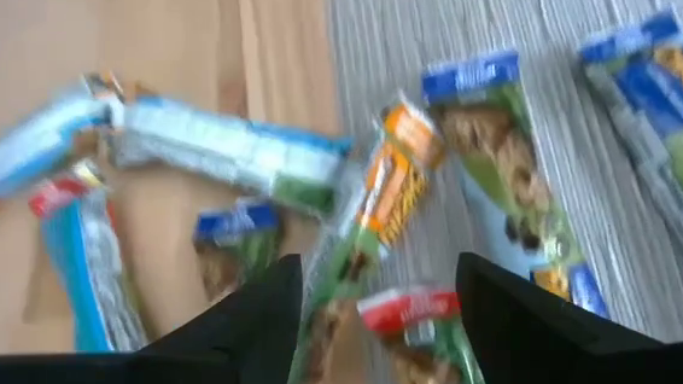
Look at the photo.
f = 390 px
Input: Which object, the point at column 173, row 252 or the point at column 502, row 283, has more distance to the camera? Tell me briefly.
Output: The point at column 173, row 252 is more distant.
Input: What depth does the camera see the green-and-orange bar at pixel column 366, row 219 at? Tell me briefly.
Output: It's about 147 mm away.
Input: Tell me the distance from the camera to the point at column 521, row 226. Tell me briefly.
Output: Looks like 140 mm.
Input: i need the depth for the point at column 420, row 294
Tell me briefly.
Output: The depth is 146 mm.
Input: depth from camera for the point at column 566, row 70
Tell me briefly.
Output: Estimated at 168 mm.
